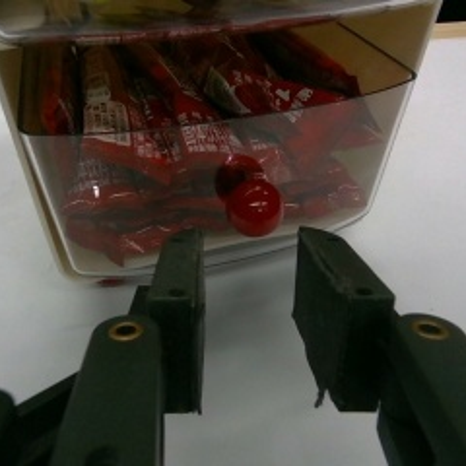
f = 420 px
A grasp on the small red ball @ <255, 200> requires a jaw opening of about 1.6 cm.
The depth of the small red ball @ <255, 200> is 12.0 cm.
